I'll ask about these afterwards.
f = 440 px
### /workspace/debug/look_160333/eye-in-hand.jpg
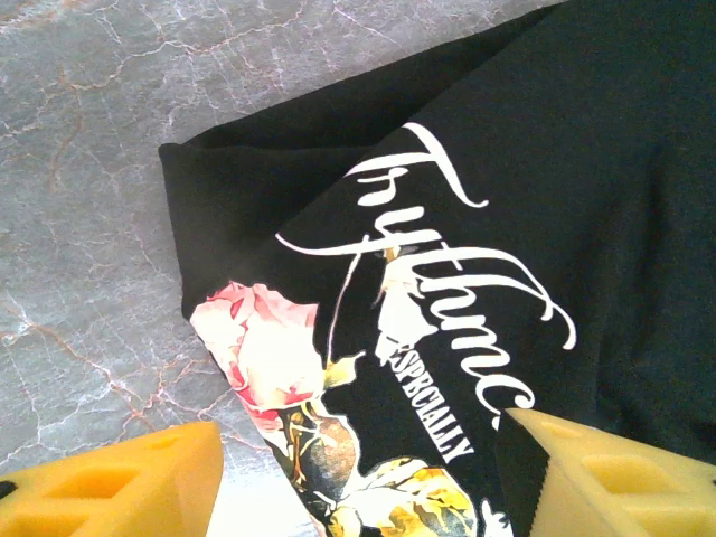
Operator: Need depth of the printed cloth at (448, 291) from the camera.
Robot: Approximately 17.4 centimeters.
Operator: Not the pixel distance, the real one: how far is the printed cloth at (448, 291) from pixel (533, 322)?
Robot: That's roughly 4.2 centimeters.
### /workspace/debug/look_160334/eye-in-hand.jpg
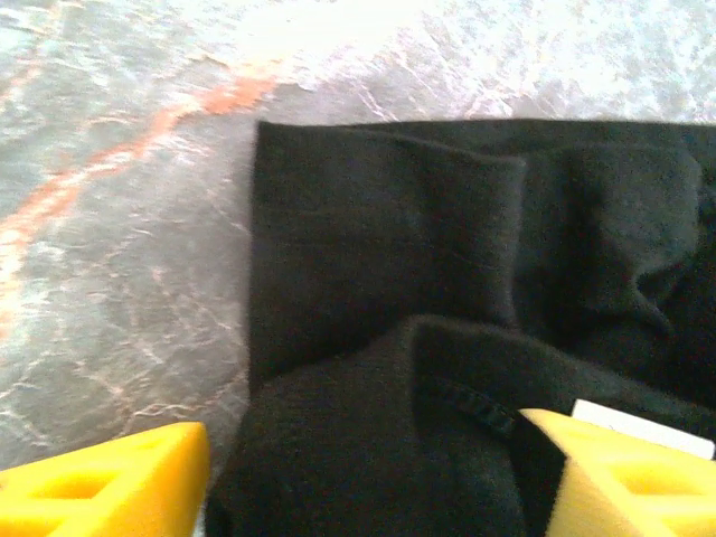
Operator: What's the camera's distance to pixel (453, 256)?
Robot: 9.2 centimeters from the camera.
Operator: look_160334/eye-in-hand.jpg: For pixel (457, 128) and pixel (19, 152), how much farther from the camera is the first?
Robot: Around 3.2 centimeters deeper.
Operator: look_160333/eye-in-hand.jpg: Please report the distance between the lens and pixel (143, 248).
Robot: Approximately 16.6 centimeters.
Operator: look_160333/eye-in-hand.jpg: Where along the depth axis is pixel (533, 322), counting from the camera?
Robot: Close to 18.5 centimeters.
